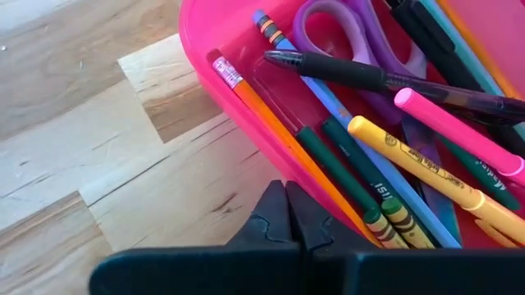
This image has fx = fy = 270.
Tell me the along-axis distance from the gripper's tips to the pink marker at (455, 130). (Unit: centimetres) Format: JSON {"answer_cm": 0.7}
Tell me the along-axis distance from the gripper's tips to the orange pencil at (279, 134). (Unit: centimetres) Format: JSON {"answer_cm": 0.8}
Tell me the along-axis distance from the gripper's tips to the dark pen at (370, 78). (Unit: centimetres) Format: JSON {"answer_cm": 1.9}
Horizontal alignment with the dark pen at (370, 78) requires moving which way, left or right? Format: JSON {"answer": "right"}
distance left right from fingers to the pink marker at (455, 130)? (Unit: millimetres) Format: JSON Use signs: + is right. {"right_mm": 68}
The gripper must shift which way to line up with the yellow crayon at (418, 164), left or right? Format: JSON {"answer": "right"}
